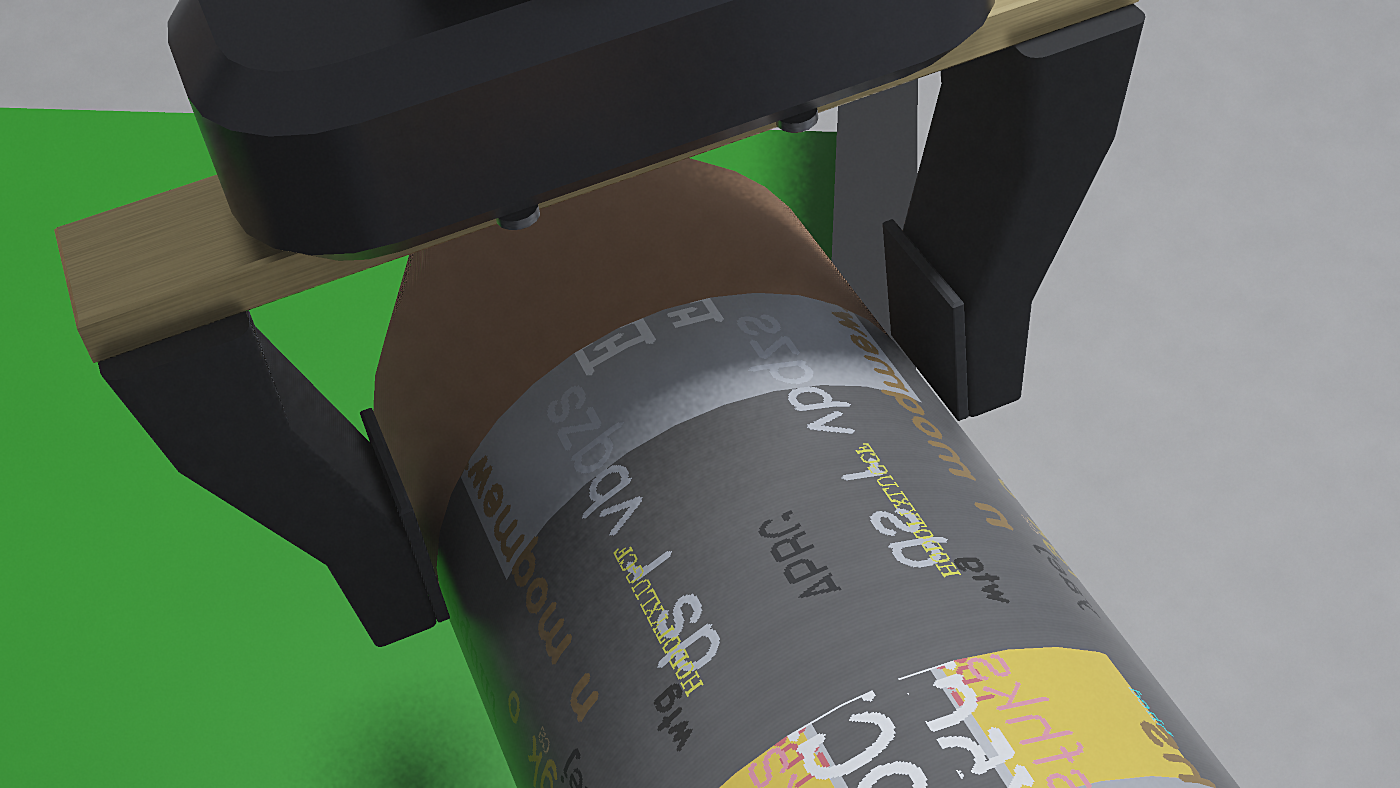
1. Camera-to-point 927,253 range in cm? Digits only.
26
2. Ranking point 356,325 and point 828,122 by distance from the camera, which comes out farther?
point 828,122
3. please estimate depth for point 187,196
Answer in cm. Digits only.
21
